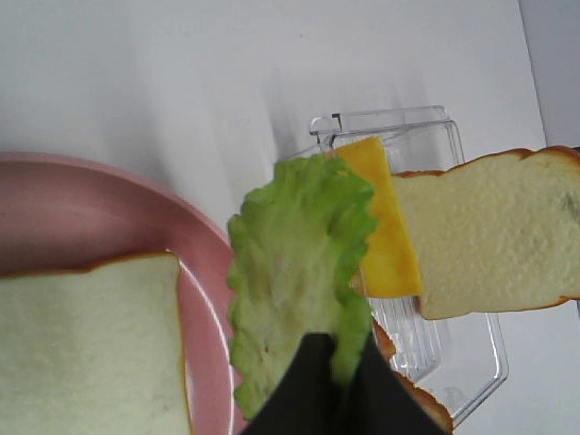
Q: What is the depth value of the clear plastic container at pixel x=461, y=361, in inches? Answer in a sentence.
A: The camera is 16.6 in from the clear plastic container at pixel x=461, y=361.
